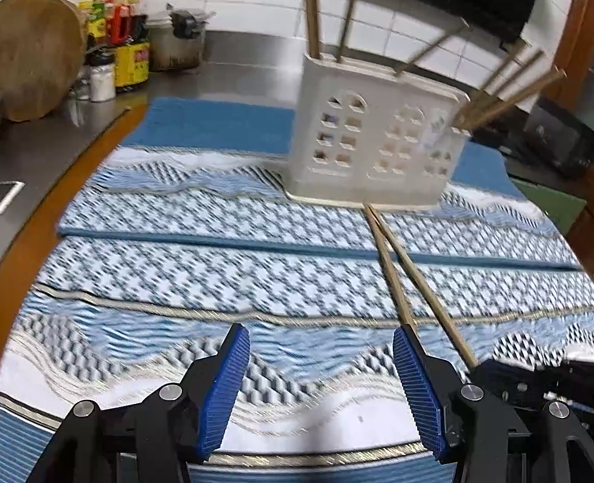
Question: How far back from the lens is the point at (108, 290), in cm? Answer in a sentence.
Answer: The camera sees the point at (108, 290) at a depth of 20.5 centimetres.

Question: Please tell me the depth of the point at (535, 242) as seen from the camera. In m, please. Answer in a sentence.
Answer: Looking through the camera, the point at (535, 242) is about 0.353 metres away.

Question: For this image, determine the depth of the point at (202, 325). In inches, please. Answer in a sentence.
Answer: Measured from the camera, the point at (202, 325) is 7.9 inches away.

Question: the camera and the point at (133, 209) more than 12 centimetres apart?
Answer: yes

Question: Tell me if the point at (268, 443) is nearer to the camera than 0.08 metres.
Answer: no

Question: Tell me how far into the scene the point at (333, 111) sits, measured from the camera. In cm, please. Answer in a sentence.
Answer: From the viewpoint of this photo, the point at (333, 111) is 26.2 centimetres away.

